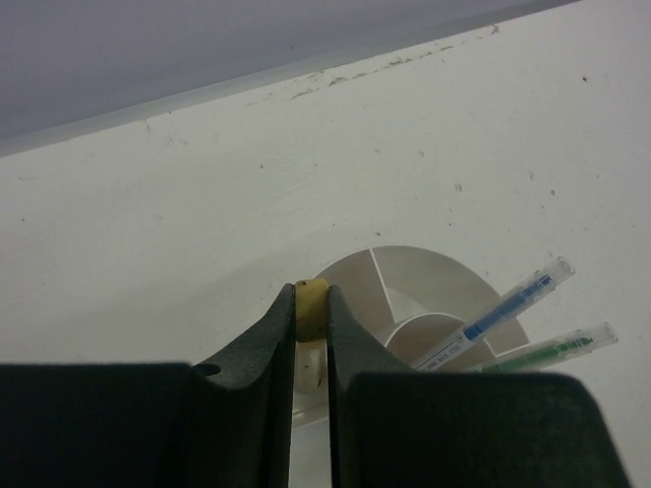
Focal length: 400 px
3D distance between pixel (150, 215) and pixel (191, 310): 77 mm
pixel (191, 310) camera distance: 267 mm
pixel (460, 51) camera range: 433 mm
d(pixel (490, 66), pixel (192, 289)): 392 mm
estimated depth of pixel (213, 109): 329 mm
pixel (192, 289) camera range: 273 mm
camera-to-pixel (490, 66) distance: 437 mm
